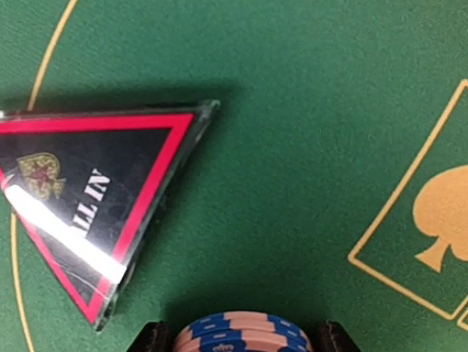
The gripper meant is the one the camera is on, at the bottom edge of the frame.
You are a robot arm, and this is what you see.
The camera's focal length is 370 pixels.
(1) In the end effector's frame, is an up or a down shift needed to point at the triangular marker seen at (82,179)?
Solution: up
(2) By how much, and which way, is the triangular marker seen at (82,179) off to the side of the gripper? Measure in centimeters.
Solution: 3.7 left
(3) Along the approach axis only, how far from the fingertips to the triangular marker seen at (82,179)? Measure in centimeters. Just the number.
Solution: 0.8
